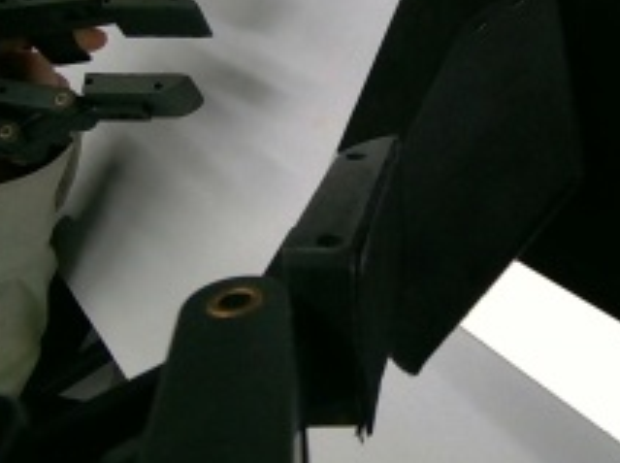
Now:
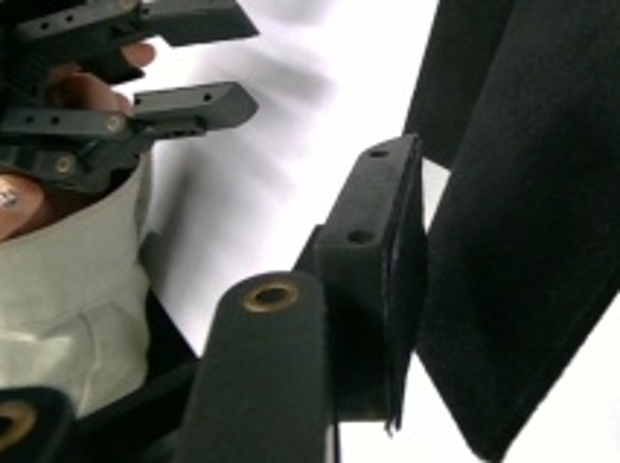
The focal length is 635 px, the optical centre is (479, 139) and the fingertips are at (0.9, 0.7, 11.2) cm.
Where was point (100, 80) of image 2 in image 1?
[45, 58]
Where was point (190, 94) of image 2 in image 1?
[142, 81]
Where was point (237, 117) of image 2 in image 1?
[183, 108]
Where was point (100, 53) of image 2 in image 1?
[52, 33]
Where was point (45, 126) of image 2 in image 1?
out of view
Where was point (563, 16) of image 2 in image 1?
[493, 56]
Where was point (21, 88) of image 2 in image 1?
out of view
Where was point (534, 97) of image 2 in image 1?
[463, 119]
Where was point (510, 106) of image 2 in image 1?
[443, 124]
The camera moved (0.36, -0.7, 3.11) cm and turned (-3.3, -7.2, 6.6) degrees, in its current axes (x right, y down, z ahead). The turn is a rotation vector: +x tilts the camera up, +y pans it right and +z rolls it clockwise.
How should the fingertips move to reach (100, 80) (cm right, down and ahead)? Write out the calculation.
Same point in image 1: (45, 58)
Lens distortion: small
With the camera's turn undone = (45, 58) rotated by (3.3, 7.2, -6.6) degrees = (143, 71)
Parallax in x = 143 - 100 = 43 px
Pixels from centre = 143 - 479 = -336 px
Depth = (focal length * move right - pixels from centre * move ahead) / parallax = (635 * 0.36 - (-336) * 3.11) / 43 = (228.6 - (-1044.96)) / 43 = 1273.56 / 43 = 29.6 cm
Right of the camera ~ -17.9 cm
Down from the camera ~ -2.8 cm
Offset = (right, down, depth) - fingertips = (-17.9, -2.8, 29.6) - (0.9, 0.7, 11.2) = (-18.8, -3.5, 18.4) cm
If I closed now, would that point be between the fingertips? no
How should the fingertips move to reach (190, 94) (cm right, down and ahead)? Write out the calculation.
Same point in image 1: (142, 81)
Lens distortion: small
With the camera's turn undone = (142, 81) rotated by (3.3, 7.2, -6.6) degrees = (231, 81)
Parallax in x = 231 - 190 = 41 px
Pixels from centre = 231 - 479 = -248 px
Depth = (focal length * move right - pixels from centre * move ahead) / parallax = (635 * 0.36 - (-248) * 3.11) / 41 = (228.6 - (-771.28)) / 41 = 999.88 / 41 = 24.4 cm
Right of the camera = (x - centre x) * depth / focal length = (190 - 479) * 24.4 / 635 = -11.1 cm
Down from the camera = (y - centre y) * depth / focal length = (94 - 139) * 24.4 / 635 = -1.7 cm
Offset = (right, down, depth) - fingertips = (-11.1, -1.7, 24.4) - (0.9, 0.7, 11.2) = (-12.0, -2.4, 13.2) cm
If I closed now, would that point be between the fingertips? no
